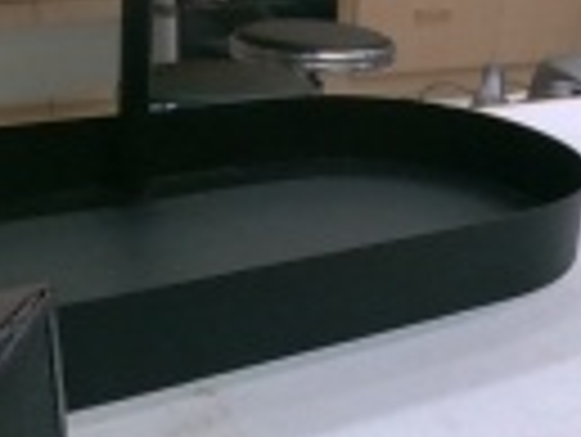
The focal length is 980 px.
Question: What distance separates the spot at (295, 195) from the camera? [metres] Format: JSON
Answer: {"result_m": 0.409}

Question: In this photo, does the spot at (191, 263) lie less than 0.73 m from the point the shot was taken from? Format: JSON
Answer: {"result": true}

Question: Distance of the spot at (105, 430) from the lens? [metres] Format: JSON
Answer: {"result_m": 0.242}

Question: please estimate depth for the spot at (101, 20)
[metres] Format: JSON
Answer: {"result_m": 2.003}

Question: What's the spatial distance between the spot at (101, 20) and the spot at (231, 227)? [metres] Format: JSON
Answer: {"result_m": 1.711}

